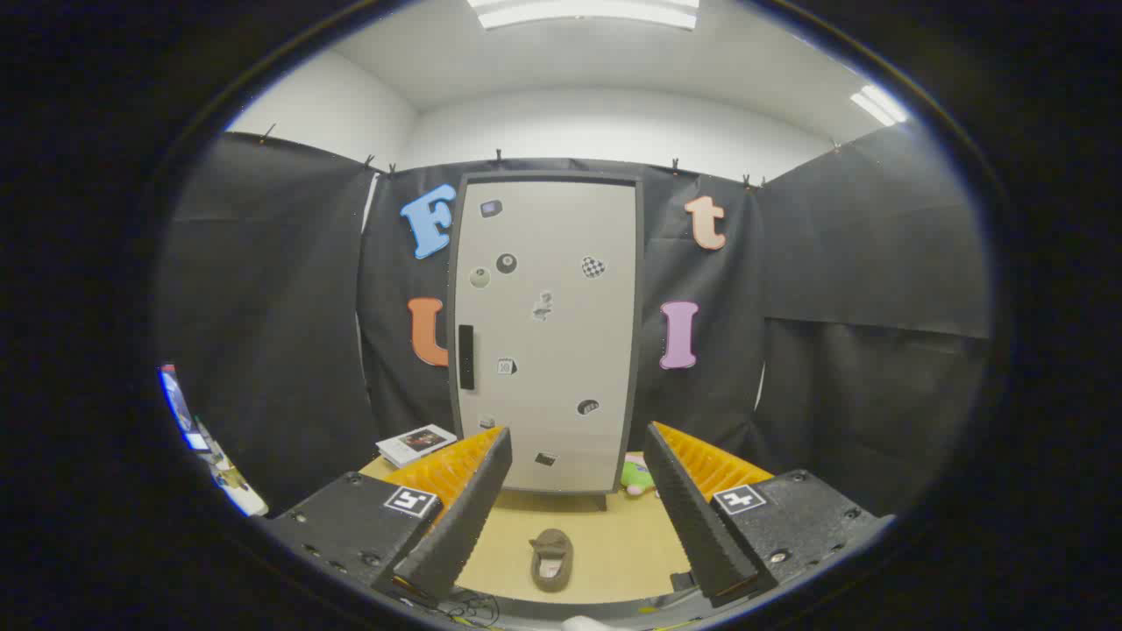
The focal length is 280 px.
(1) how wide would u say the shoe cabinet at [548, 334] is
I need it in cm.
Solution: 38.6
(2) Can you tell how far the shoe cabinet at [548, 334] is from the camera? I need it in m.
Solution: 0.539
